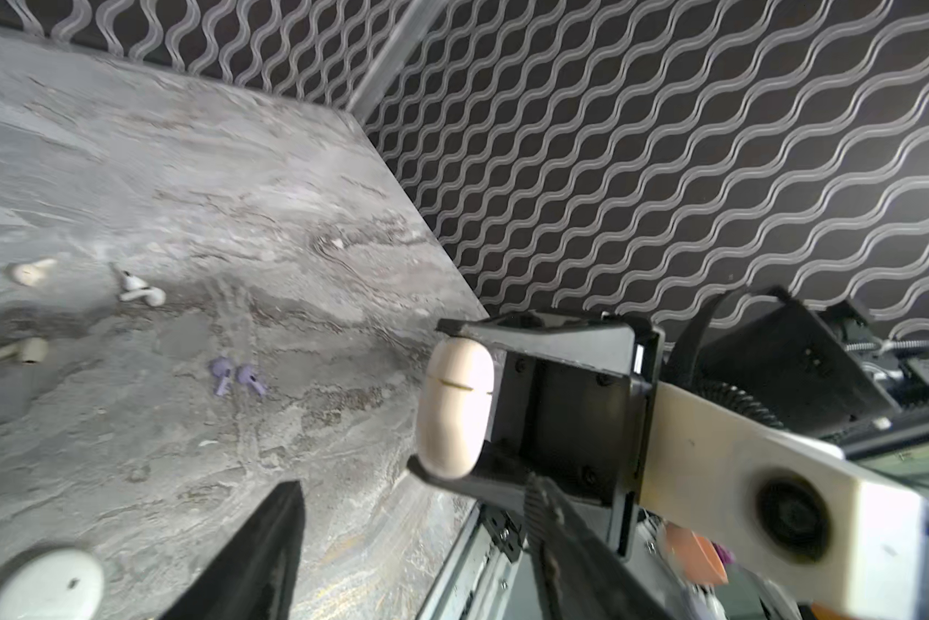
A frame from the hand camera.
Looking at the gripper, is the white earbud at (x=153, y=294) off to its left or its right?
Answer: left
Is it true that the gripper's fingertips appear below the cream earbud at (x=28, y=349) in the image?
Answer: yes
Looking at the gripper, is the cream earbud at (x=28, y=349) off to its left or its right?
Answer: left
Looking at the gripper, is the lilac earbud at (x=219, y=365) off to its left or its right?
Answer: left
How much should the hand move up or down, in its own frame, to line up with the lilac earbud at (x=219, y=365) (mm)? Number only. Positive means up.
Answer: -134
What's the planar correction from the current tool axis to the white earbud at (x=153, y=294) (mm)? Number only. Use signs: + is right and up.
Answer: [-245, -71]
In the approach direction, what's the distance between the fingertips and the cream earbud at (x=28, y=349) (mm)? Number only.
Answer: 170
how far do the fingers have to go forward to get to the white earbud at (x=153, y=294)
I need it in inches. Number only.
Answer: 9.9
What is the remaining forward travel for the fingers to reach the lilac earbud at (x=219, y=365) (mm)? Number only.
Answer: 232
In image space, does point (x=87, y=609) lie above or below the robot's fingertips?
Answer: below
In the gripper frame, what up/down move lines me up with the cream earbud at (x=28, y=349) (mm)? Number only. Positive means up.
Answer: -73
